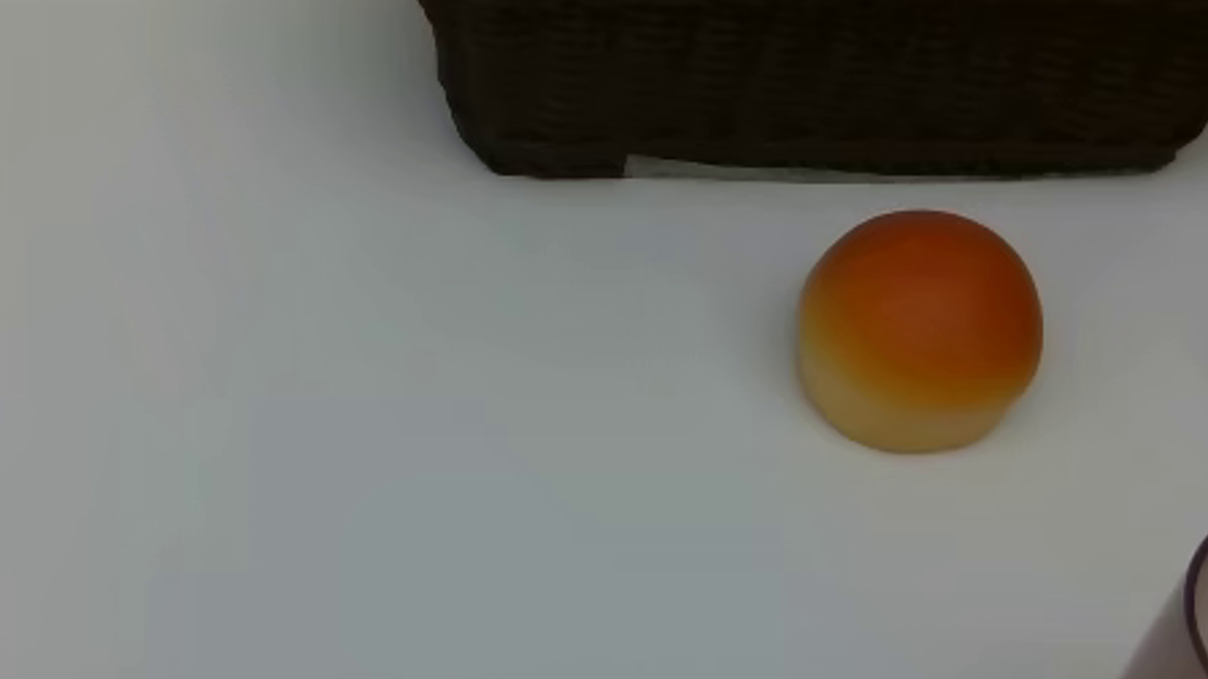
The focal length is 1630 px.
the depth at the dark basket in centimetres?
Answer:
47.6
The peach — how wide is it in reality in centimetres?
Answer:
6.5
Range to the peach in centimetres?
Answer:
44.0
